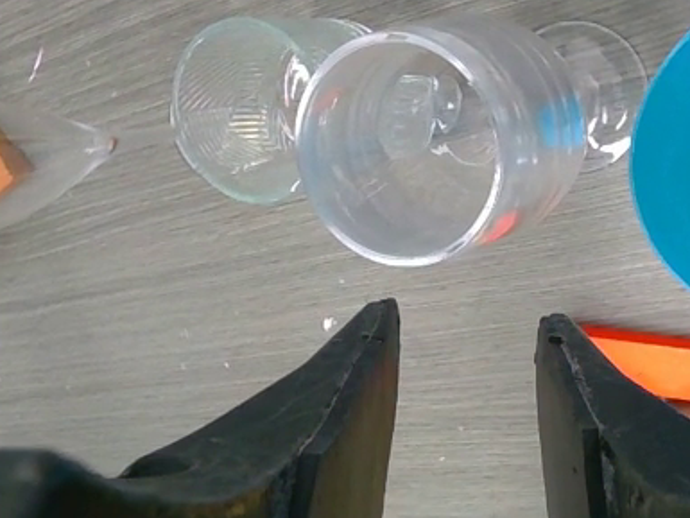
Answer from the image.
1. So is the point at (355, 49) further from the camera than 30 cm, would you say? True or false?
false
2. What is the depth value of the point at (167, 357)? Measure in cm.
51.2 cm
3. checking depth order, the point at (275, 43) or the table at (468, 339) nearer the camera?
the point at (275, 43)
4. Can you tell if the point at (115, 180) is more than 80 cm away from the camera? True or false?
false
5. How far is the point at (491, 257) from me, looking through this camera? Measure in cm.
37.9 cm
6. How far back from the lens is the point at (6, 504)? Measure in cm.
3.6 cm
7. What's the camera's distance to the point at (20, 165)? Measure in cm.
32.0 cm
